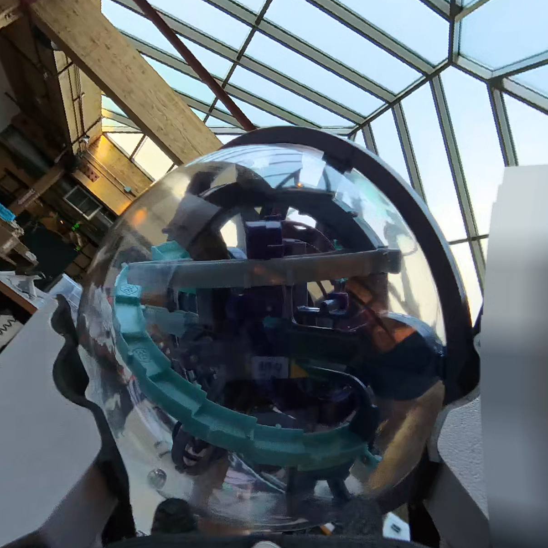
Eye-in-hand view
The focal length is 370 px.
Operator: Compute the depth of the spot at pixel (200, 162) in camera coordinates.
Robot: I'd estimate 13.0 centimetres.
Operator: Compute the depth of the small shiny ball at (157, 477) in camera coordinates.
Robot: I'd estimate 11.8 centimetres.
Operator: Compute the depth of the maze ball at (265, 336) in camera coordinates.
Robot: I'd estimate 11.2 centimetres.
